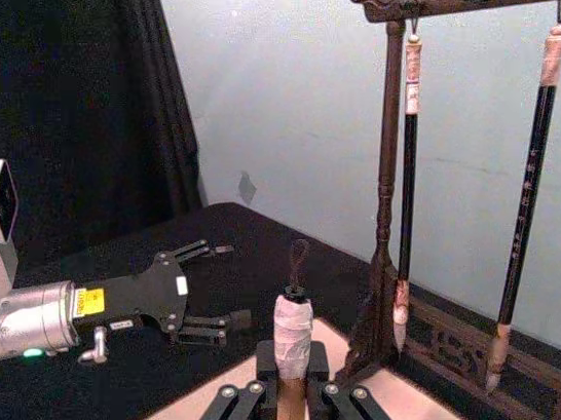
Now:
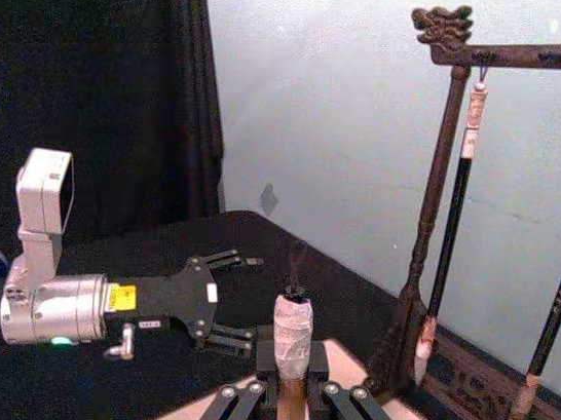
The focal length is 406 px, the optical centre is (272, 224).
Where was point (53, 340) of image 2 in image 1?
[25, 353]
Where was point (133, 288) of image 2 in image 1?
[100, 290]
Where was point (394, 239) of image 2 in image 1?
[370, 210]
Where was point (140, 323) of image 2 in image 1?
[111, 325]
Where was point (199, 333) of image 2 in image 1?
[171, 327]
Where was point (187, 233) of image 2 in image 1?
[168, 231]
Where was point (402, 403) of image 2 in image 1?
[389, 371]
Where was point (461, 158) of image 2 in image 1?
[407, 115]
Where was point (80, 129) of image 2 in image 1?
[47, 141]
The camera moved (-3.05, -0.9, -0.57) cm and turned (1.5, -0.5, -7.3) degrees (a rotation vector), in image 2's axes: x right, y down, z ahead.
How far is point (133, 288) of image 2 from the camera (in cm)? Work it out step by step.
In image 1: (100, 290)
Lens distortion: small
Without the rotation = (100, 290) rotated by (-1.5, 0.5, 7.3) degrees = (96, 278)
Disparity in x = 96 - 133 = -37 px
Pixels from centre = 96 - 272 = -176 px
Depth = (focal length * move right - pixels from centre * move ahead) / disparity = (406 * (-3.05) - (-176) * (-0.57)) / (-37) = (-1238.3 - 100.32) / (-37) = -1338.62 / (-37) = 36.2 cm
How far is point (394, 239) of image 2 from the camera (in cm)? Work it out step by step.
In image 1: (370, 210)
Lens distortion: small
Without the rotation = (370, 210) rotated by (-1.5, 0.5, 7.3) degrees = (374, 233)
Disparity in x = 374 - 394 = -20 px
Pixels from centre = 374 - 272 = 102 px
Depth = (focal length * move right - pixels from centre * move ahead) / disparity = (406 * (-3.05) - 102 * (-0.57)) / (-20) = (-1238.3 - (-58.14)) / (-20) = -1180.16 / (-20) = 59.0 cm
